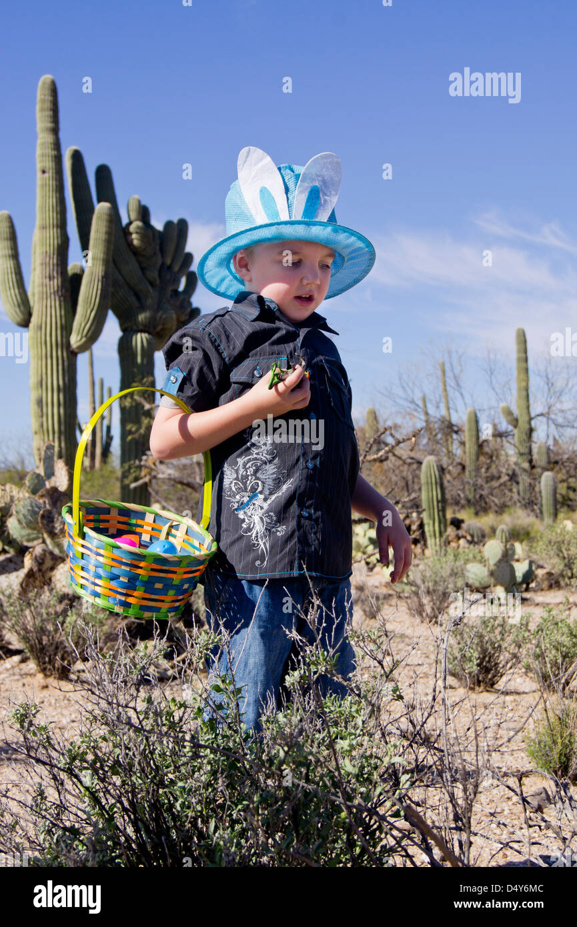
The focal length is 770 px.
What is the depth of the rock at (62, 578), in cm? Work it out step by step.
Edge pixels: (63, 562), (70, 595)
Actual size ≈ 25.0 cm
Size in pixels = sqrt((70 - 63)^2 + (595 - 562)^2) = 34 px
Depth = focal length * actual size / size in pixels = 770 * 25.0 / 34 = 566.2 cm
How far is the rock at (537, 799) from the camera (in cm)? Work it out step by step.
Edge pixels: (529, 805), (549, 793)
Actual size ≈ 8.5 cm
Size in pixels = sqrt((549 - 529)^2 + (805 - 793)^2) = 23 px
Depth = focal length * actual size / size in pixels = 770 * 8.5 / 23 = 284.6 cm
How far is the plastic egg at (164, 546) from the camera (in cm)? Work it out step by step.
Edge pixels: (148, 547), (177, 551)
Actual size ≈ 8.2 cm
Size in pixels = sqrt((177 - 148)^2 + (551 - 547)^2) = 29 px
Depth = focal length * actual size / size in pixels = 770 * 8.2 / 29 = 217.7 cm
